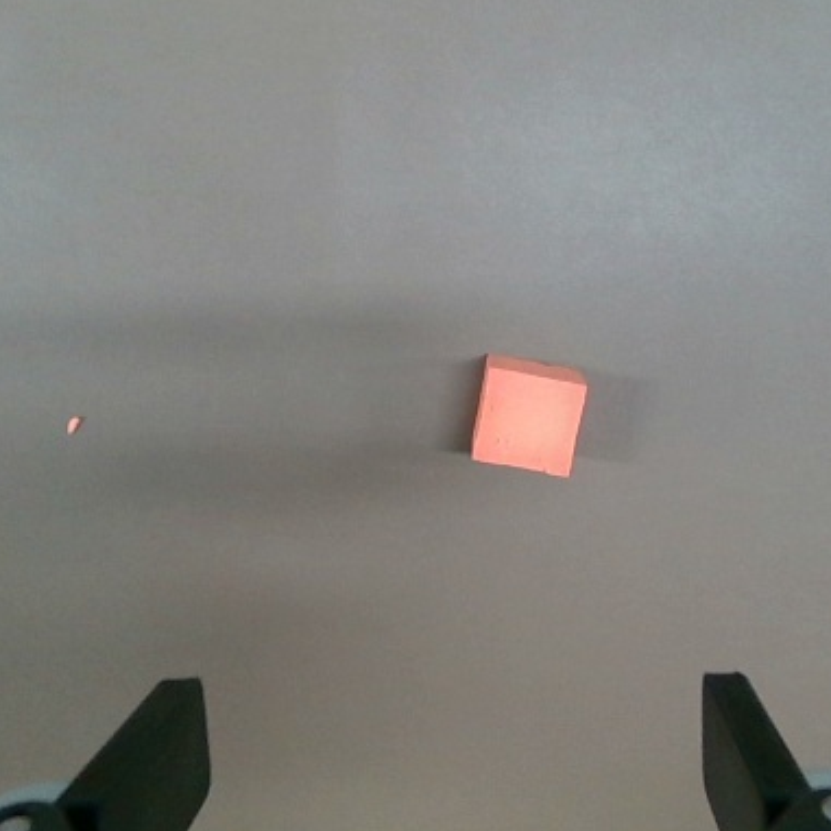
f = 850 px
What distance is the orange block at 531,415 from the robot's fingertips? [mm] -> ~366 millimetres
